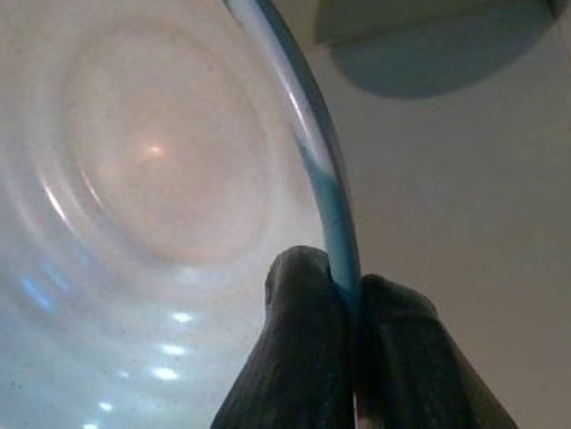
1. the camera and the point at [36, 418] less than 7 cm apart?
nope
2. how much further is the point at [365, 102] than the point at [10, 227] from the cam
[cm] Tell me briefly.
35.1 cm farther.
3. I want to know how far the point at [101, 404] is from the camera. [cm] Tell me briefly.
Roughly 16.8 cm from the viewpoint.
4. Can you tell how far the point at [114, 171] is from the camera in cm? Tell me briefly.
I'd say 16.3 cm.
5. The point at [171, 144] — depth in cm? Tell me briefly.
It's roughly 15.0 cm from the lens.
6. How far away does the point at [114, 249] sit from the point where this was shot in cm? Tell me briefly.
Estimated at 17.1 cm.
